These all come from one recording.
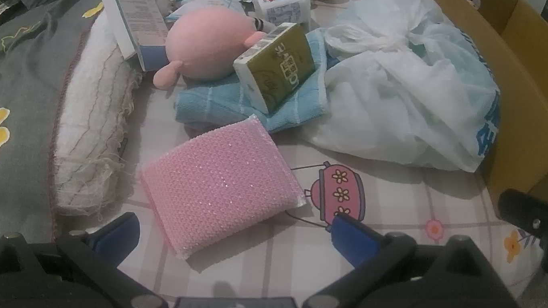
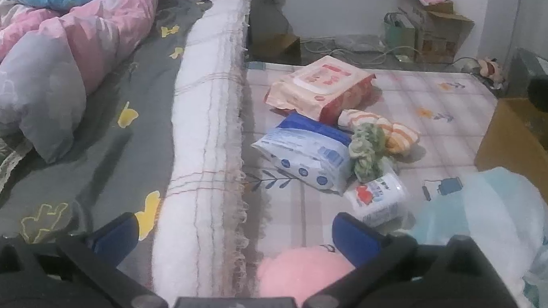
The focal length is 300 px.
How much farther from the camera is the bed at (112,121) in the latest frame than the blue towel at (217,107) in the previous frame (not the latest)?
0.235 m
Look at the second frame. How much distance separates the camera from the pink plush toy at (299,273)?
0.220 m
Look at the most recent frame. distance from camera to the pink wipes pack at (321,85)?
0.476 m
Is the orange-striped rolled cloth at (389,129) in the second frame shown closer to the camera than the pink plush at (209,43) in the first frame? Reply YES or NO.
NO
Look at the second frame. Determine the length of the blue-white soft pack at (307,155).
0.123 m
